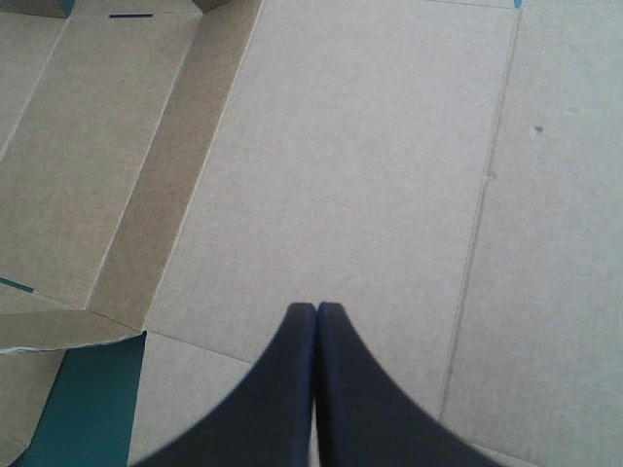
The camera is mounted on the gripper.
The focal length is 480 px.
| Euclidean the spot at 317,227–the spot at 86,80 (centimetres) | 28.9 |
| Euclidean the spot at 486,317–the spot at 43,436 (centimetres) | 30.5 |
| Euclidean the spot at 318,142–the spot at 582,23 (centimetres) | 18.8 |
